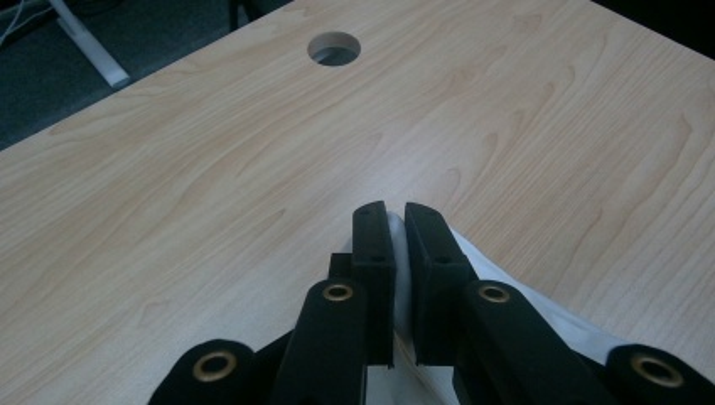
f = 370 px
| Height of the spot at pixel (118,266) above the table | 0.000 m |
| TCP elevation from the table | 0.124 m |
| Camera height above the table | 0.227 m |
